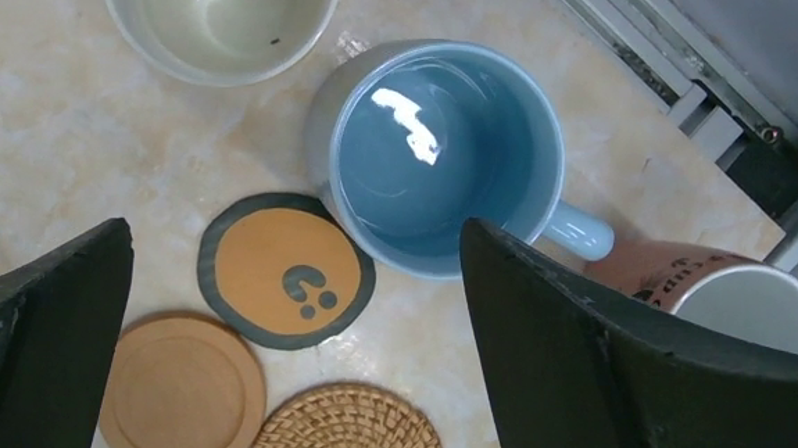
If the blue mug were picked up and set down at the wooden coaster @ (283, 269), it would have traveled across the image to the left.
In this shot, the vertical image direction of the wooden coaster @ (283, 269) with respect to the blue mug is down.
